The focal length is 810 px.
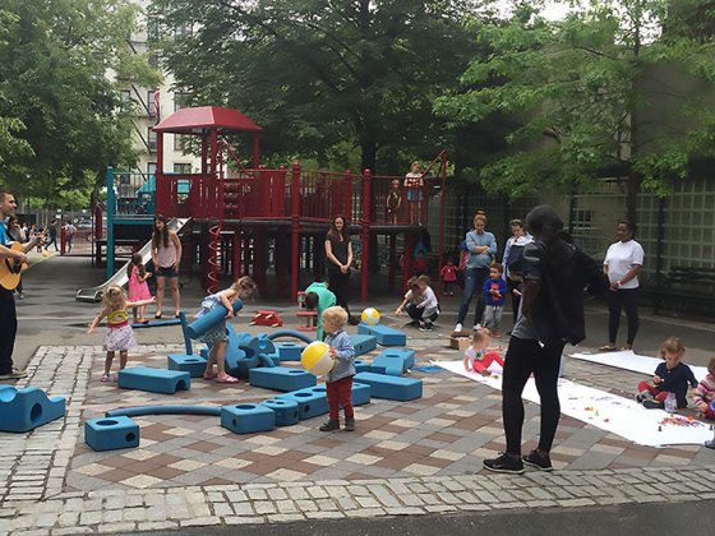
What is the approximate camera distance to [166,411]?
6.89m

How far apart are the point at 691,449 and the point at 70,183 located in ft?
103

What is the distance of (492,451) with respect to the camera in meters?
6.12

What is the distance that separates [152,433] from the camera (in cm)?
636

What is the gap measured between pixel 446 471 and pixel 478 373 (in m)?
3.75

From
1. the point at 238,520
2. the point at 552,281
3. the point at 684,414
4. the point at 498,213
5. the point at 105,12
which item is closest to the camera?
the point at 238,520

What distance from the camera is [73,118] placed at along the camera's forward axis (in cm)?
2478

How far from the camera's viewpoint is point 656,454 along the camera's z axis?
6.21 metres

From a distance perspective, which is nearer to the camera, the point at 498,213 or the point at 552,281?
the point at 552,281

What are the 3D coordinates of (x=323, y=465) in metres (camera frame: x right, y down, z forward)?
(-0.23, 1.36, 5.63)

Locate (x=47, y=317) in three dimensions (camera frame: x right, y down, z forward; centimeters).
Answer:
(-547, 87, 1439)

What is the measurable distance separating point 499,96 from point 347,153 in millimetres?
14024

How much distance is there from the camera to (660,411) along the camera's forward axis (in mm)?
7575

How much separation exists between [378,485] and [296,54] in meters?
18.7

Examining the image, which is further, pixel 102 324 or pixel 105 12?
pixel 105 12

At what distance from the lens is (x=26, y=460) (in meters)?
5.57

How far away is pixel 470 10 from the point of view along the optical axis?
73.8 feet

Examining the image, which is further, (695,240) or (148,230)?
(148,230)

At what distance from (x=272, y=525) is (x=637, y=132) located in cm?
1398

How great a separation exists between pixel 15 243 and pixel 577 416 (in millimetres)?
5880

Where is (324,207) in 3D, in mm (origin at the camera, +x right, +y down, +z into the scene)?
(-719, -1339, 17983)

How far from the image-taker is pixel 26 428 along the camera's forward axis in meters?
6.30

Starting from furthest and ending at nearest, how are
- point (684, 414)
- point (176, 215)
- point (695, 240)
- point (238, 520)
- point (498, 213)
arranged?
point (498, 213) > point (176, 215) > point (695, 240) > point (684, 414) > point (238, 520)
